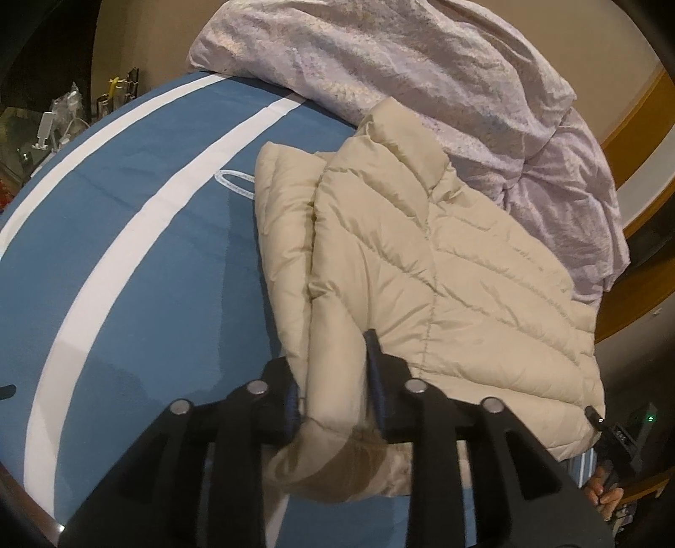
In the real scene, the point at [552, 192] and the point at [419, 94] are separated by 14 inches, point to point.
In the real scene, the point at [265, 249] and the point at [399, 341] are separated by 4 inches, point to point.
In the real scene, the point at [292, 406] and the point at [340, 291] are separated by 2 inches, point to point.
Looking at the point at [292, 406] and the point at [340, 291], the one further back is the point at [340, 291].
The point at [419, 94] sits 12 inches from the camera.
The point at [399, 341] lies at roughly 6 inches from the camera.
Measured from the camera, the point at [265, 249] is 5 inches away.
Seen from the camera, the point at [374, 286] lies at a depth of 6 inches.
